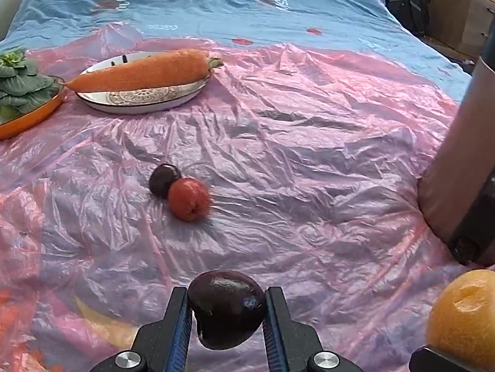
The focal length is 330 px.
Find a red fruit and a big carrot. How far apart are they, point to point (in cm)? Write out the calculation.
Red fruit: at (188, 195), depth ≈ 24.6 cm
Big carrot: at (182, 66), depth ≈ 40.4 cm
Offset across the image ≈ 18.2 cm
Depth offset = 40.4 − 24.6 = 15.8 cm
Distance = √(offset across the image² + depth offset²) = √(18.2² + 15.8²) = 24.1 cm
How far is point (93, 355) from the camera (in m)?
0.175
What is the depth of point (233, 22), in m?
0.730
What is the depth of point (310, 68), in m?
0.474
